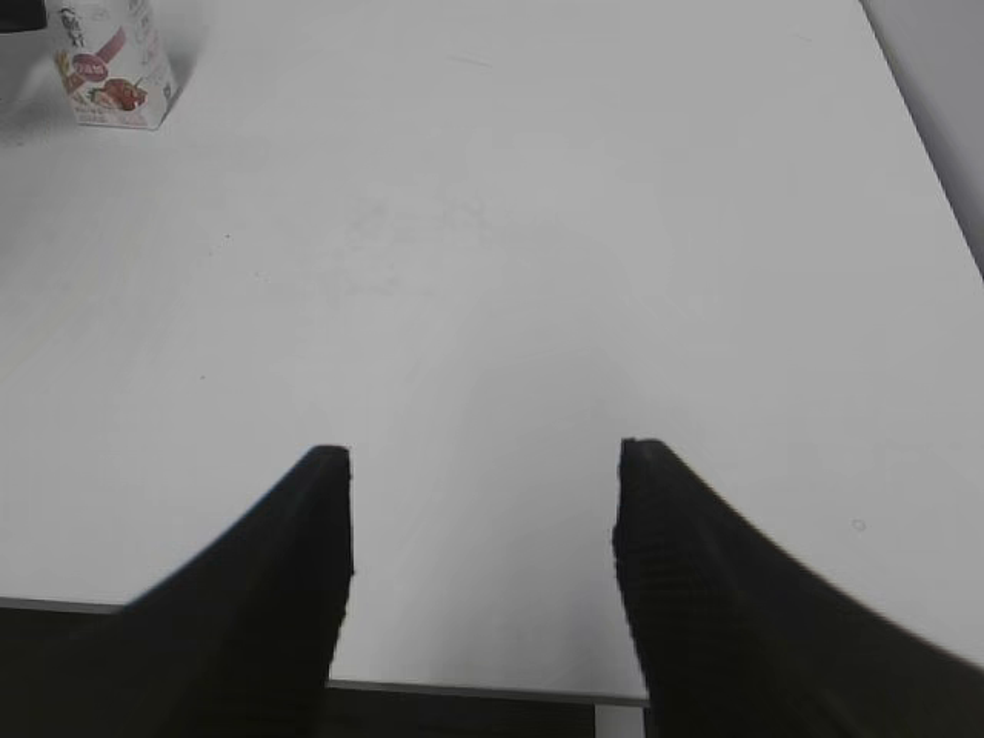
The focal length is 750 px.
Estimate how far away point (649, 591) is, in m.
0.10
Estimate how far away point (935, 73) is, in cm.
56.0
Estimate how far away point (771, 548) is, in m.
0.09
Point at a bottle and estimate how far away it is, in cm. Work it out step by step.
Pixel: (113, 69)
Opposite edges: (56, 65), (171, 65)
Size in the image = 171 - 56 = 115 px
True size ≈ 6.8 cm
Distance from the camera = focal length * true size / size in the image = 750 * 6.8 / 115 = 44.3 cm
